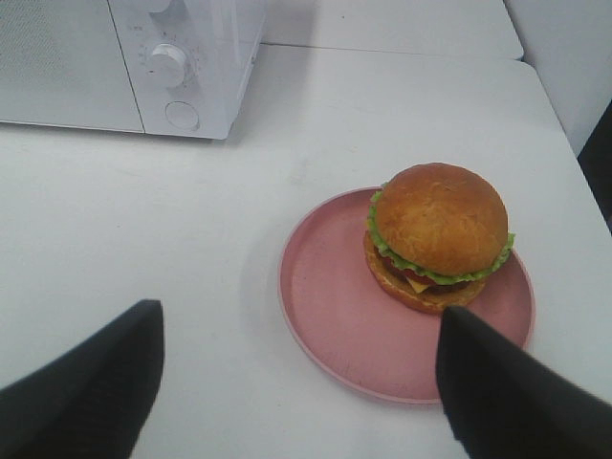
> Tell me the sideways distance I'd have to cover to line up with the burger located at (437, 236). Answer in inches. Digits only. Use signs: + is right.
3.7
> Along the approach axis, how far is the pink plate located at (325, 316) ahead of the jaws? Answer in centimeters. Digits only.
22.9
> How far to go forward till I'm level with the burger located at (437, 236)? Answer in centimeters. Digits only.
19.8
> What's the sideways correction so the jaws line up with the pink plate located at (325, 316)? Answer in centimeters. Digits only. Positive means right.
2.0
